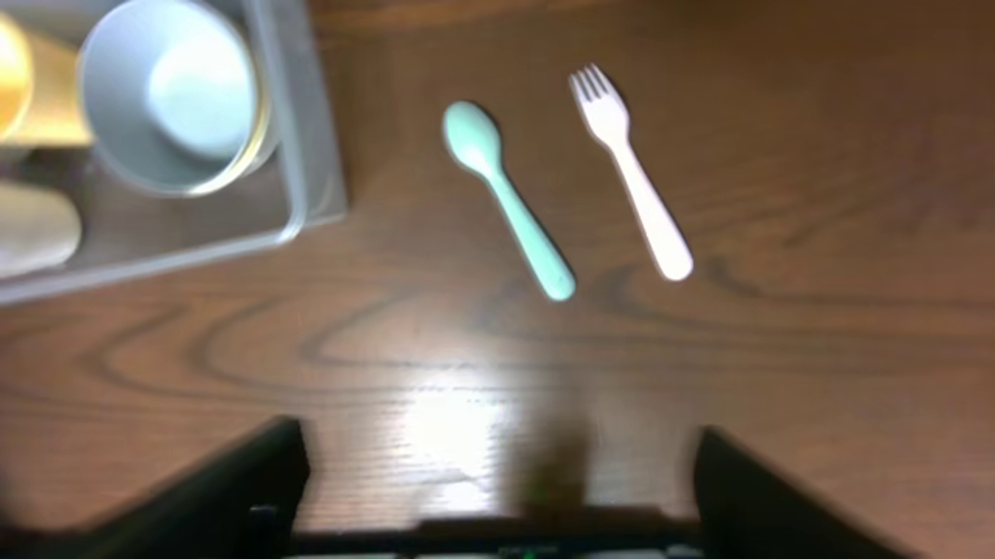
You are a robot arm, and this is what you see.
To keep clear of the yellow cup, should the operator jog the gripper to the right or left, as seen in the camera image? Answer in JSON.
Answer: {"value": "right"}
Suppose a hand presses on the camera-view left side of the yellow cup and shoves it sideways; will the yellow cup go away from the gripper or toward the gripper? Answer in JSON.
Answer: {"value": "toward the gripper"}
